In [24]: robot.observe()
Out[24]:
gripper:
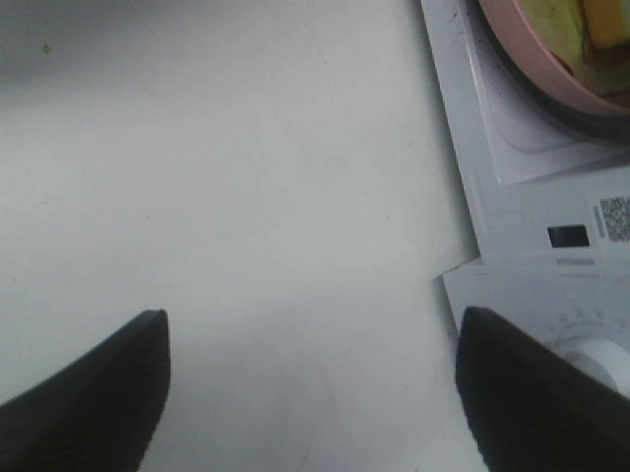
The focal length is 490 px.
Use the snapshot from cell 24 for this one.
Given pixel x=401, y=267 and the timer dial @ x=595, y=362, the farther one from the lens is pixel x=401, y=267.
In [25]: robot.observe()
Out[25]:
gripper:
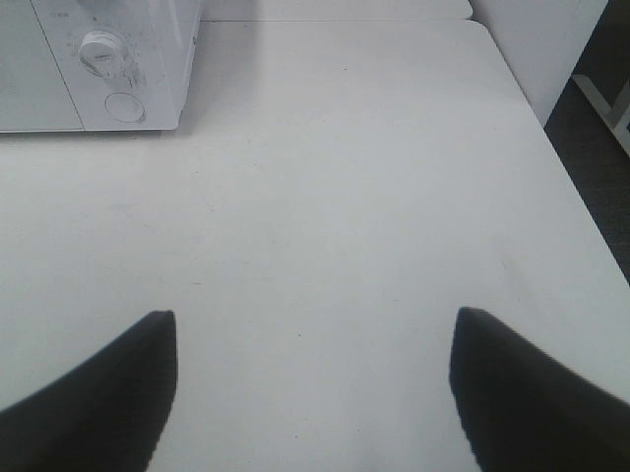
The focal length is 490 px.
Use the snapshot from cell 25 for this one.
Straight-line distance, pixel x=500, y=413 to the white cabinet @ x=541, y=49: 566 millimetres.
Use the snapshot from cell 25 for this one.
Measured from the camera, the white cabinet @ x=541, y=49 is 564 millimetres away.
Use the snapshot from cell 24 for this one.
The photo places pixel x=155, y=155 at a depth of 257 millimetres.
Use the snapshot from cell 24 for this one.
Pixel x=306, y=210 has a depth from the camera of 291 millimetres.
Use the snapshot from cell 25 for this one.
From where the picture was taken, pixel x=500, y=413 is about 96 millimetres away.
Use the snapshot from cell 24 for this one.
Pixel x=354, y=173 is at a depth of 307 millimetres.
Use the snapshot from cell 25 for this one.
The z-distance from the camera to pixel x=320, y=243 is 440 millimetres.
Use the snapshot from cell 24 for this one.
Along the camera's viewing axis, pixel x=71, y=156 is 240 millimetres out.
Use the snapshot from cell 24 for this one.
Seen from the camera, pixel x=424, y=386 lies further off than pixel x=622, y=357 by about 100 millimetres.
